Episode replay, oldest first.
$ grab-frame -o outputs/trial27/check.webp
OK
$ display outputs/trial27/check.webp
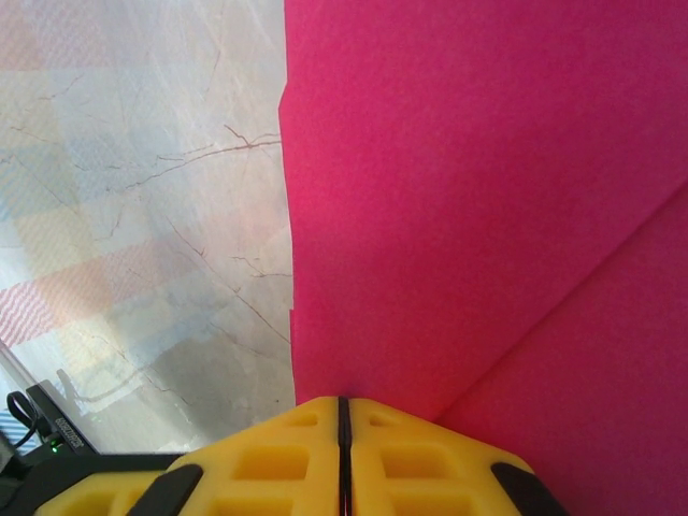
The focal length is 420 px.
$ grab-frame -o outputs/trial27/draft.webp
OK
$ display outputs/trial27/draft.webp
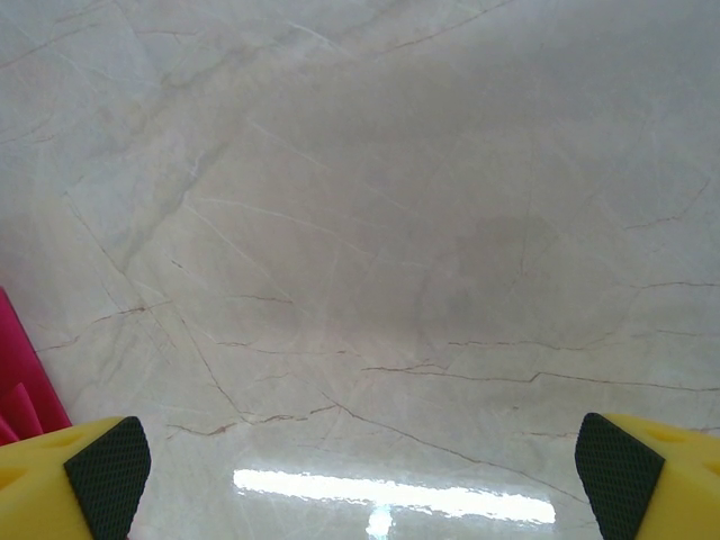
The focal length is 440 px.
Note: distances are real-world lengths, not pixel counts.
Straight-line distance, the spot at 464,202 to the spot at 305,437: 9.1cm.
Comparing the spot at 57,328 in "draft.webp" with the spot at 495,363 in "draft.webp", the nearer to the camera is the spot at 495,363 in "draft.webp".
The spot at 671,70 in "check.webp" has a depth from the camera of 4.0cm.
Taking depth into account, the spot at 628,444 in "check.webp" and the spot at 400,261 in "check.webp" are 4.0cm apart.
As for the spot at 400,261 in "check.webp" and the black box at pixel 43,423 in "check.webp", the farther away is the black box at pixel 43,423 in "check.webp".
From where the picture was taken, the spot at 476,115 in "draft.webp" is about 12.6cm away.
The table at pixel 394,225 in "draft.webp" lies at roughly 13.4cm from the camera.
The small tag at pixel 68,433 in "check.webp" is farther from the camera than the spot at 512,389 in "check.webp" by 28.9cm.
